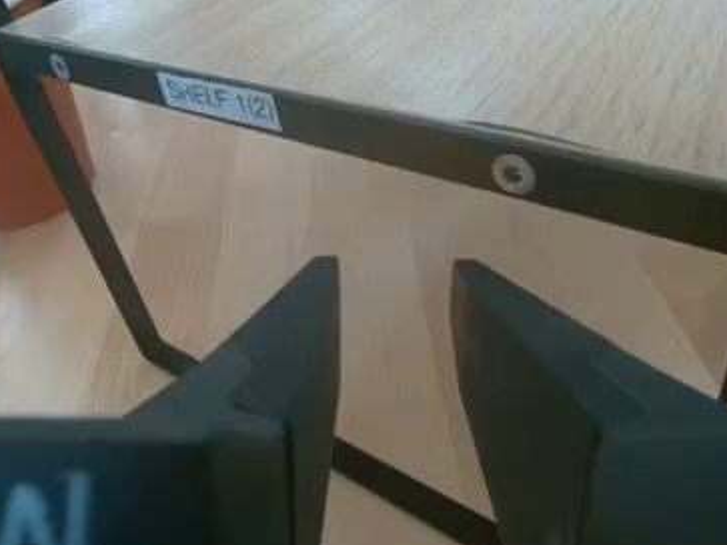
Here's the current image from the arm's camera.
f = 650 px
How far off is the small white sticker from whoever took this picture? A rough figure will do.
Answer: 148 mm
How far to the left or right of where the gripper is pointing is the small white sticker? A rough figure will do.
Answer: 35 mm to the left
